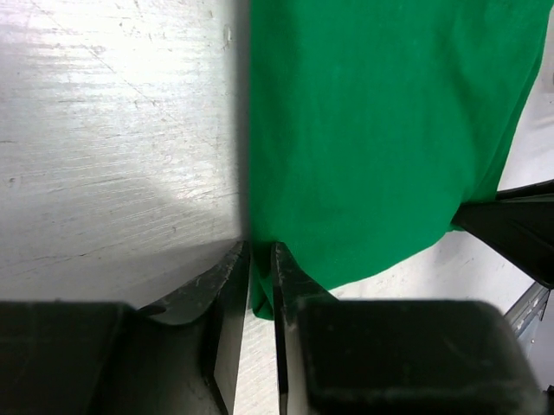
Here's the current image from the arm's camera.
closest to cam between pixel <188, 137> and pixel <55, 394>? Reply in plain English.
Of pixel <188, 137> and pixel <55, 394>, the camera is closer to pixel <55, 394>.
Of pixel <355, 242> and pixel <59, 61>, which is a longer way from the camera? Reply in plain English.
From the camera's viewpoint, the farther of pixel <355, 242> and pixel <59, 61> is pixel <355, 242>.
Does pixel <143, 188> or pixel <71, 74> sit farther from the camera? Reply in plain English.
Out of pixel <143, 188> and pixel <71, 74>, the one further from the camera is pixel <143, 188>.
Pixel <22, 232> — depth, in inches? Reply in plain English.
The range from the camera to pixel <22, 232> is 3.9 inches.
